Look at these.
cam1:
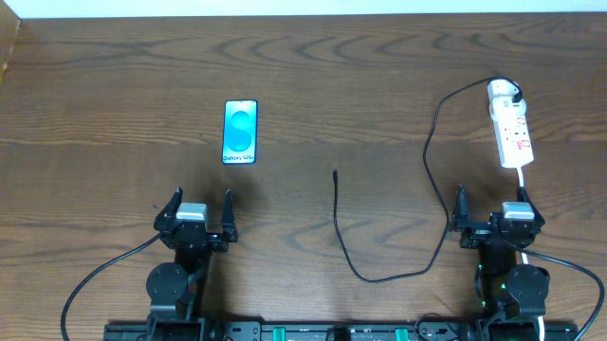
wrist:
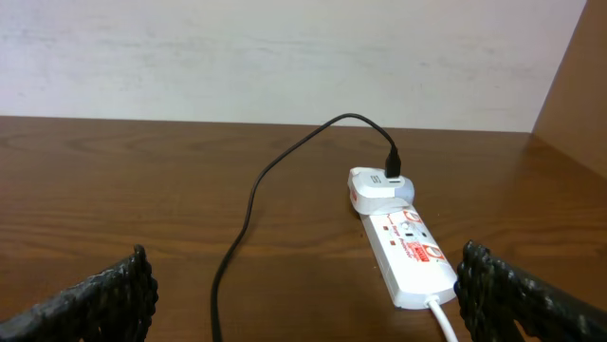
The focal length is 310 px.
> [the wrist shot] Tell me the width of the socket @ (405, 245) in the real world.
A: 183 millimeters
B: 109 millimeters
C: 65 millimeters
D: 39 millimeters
C
